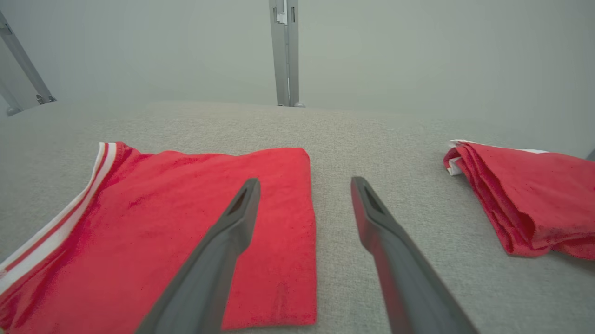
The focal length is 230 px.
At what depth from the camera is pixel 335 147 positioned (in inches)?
11.62

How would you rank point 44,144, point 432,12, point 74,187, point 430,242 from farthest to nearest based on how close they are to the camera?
1. point 432,12
2. point 44,144
3. point 74,187
4. point 430,242

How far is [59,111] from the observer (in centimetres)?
40.6

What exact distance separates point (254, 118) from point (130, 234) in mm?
233

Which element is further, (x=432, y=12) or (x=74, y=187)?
(x=432, y=12)

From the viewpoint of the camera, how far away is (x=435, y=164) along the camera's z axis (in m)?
0.27

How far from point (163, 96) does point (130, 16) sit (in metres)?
0.24

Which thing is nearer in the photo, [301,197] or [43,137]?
[301,197]

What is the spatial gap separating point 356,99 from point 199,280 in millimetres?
669

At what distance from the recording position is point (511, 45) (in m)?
0.50

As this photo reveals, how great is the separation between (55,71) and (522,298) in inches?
49.20

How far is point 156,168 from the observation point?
234 millimetres

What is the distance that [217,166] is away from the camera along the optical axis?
0.765 feet

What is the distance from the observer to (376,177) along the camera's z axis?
0.25 metres

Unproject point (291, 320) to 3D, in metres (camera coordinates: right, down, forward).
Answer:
(-0.003, 0.101, 0.147)

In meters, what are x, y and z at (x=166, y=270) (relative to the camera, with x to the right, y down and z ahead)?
(-0.092, 0.074, 0.160)

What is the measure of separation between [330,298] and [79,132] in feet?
1.42

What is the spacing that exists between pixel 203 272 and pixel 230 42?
0.68 m

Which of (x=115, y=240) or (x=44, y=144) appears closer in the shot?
(x=115, y=240)

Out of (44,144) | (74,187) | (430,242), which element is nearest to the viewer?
(430,242)

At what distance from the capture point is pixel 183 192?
211 millimetres

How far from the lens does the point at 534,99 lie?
0.57m

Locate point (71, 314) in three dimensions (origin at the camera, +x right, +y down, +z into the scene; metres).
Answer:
(-0.151, 0.099, 0.142)
